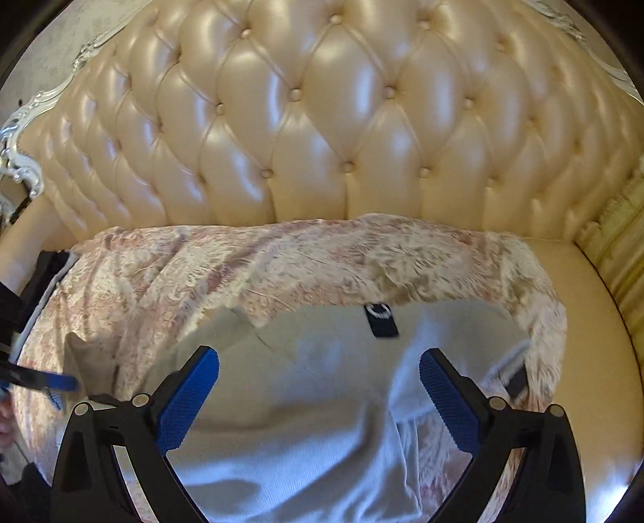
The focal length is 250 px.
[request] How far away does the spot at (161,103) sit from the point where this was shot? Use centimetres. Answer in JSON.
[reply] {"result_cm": 30.0}
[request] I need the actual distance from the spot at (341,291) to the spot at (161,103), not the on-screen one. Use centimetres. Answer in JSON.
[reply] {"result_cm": 45.6}
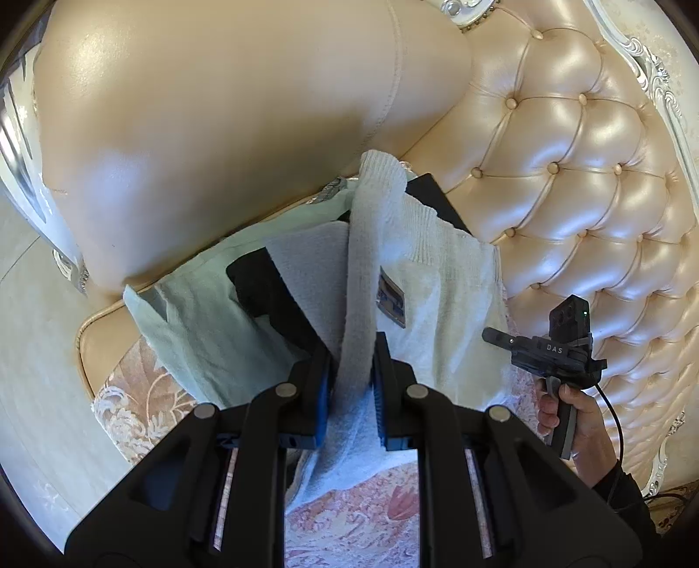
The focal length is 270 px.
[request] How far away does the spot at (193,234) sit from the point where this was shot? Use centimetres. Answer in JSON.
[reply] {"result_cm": 17.7}
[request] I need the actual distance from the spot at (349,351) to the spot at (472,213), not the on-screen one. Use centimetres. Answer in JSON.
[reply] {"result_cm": 46.4}
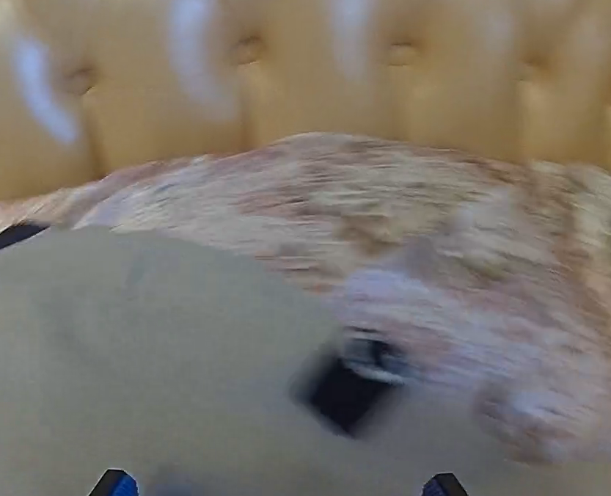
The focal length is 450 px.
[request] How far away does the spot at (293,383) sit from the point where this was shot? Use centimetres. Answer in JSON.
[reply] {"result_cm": 16.7}
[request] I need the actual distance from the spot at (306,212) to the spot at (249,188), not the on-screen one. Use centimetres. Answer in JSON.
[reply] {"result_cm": 5.0}
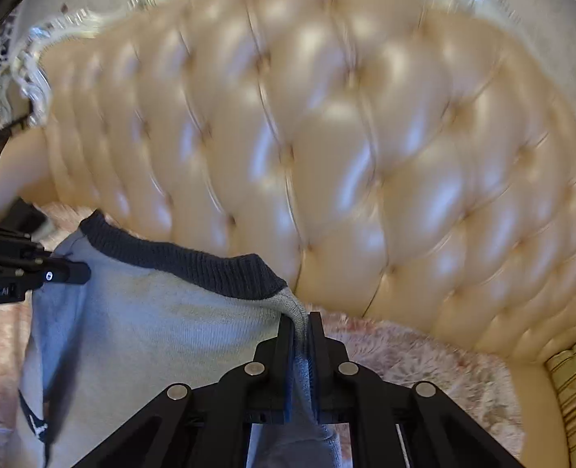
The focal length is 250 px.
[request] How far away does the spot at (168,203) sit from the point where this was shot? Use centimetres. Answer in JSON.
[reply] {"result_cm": 44.6}
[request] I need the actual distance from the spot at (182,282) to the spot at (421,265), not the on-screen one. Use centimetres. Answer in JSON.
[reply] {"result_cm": 37.1}
